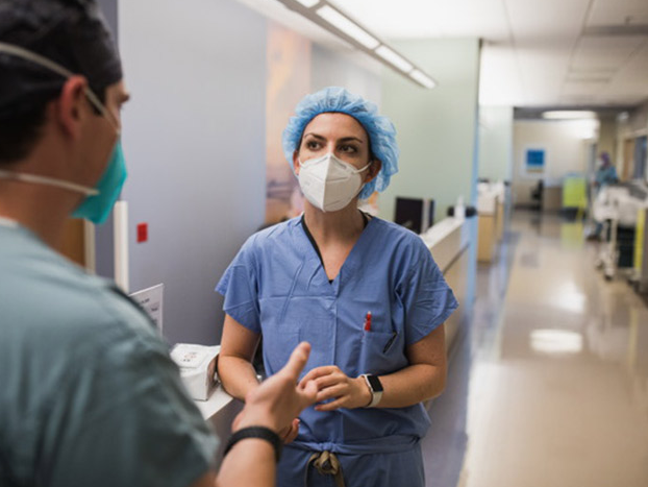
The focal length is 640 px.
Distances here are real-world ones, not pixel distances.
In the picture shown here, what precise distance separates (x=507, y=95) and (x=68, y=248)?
31.5ft

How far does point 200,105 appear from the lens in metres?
4.66

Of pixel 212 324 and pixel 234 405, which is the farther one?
pixel 212 324

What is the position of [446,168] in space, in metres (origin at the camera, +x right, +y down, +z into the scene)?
(1.21, -0.74, 6.30)

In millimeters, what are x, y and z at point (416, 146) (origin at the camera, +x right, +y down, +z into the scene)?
(915, -962, 6316)

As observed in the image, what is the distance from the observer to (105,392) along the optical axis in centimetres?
57

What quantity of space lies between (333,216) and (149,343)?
106 centimetres

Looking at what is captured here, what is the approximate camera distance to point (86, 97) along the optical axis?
71 centimetres

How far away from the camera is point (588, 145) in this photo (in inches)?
749

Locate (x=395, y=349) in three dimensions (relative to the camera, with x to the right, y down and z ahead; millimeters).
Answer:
(169, 252, 1513)

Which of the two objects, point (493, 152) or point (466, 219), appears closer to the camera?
point (466, 219)

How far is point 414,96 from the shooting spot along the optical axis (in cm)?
623

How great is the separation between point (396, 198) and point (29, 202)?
5.22 meters

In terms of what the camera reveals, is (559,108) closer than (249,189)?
No

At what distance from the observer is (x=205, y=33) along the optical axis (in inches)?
184

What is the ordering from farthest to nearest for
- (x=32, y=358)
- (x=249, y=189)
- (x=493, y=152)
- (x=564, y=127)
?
(x=564, y=127), (x=493, y=152), (x=249, y=189), (x=32, y=358)

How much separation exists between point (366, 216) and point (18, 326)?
1.20 m

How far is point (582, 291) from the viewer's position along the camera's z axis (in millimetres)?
7653

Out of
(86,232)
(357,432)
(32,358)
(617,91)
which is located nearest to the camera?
(32,358)

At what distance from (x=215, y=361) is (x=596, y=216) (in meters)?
8.93

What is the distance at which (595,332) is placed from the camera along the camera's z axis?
594 cm

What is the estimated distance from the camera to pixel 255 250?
1598 millimetres

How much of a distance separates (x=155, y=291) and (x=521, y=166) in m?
19.4
